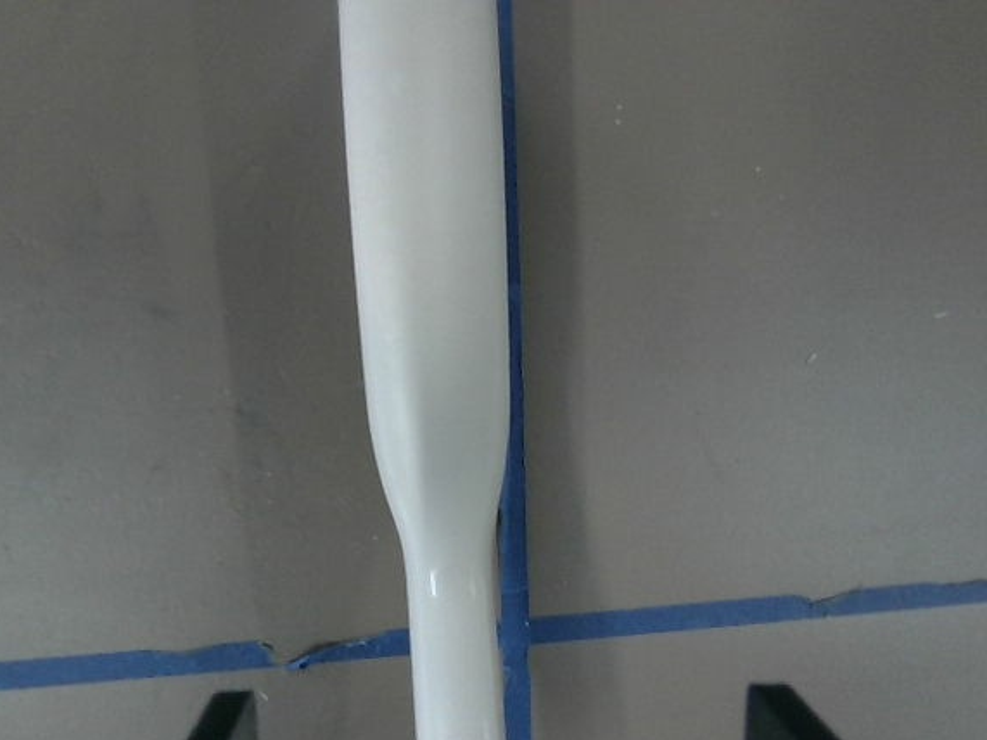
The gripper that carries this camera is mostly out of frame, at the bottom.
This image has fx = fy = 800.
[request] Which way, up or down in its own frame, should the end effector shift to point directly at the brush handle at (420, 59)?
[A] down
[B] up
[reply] [B] up
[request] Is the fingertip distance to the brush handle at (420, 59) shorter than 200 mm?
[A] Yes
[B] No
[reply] [A] Yes
